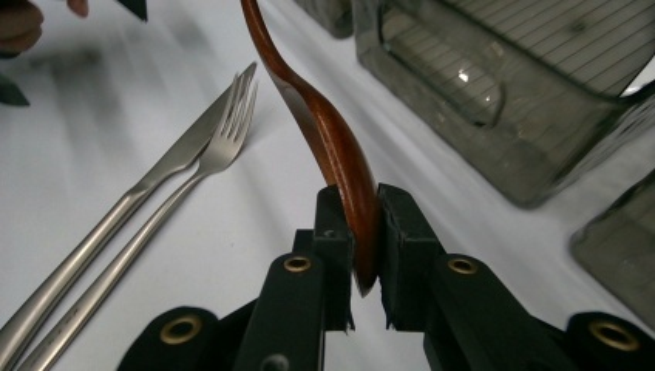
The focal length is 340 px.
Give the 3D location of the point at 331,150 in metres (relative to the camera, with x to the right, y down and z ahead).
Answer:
(0.001, -0.009, 0.086)

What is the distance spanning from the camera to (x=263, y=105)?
227 mm

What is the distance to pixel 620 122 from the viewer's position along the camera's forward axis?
4.42 inches

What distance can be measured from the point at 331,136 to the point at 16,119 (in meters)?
0.302

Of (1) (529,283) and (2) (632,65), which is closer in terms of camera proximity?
(1) (529,283)

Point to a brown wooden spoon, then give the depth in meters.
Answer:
[332, 146], 0.086 meters

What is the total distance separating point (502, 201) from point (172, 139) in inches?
8.00

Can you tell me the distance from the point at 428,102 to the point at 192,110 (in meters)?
0.159

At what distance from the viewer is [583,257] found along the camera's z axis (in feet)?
0.470

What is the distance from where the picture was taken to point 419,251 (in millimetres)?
71

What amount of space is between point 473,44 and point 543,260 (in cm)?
9.9

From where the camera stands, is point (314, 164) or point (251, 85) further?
point (251, 85)

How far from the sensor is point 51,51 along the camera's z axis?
0.996 ft

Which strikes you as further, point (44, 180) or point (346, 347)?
point (44, 180)

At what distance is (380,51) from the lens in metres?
0.196

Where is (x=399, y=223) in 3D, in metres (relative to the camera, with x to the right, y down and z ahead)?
(0.016, 0.009, 0.077)

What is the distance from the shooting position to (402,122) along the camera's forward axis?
201 mm

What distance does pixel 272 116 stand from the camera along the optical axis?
220 mm
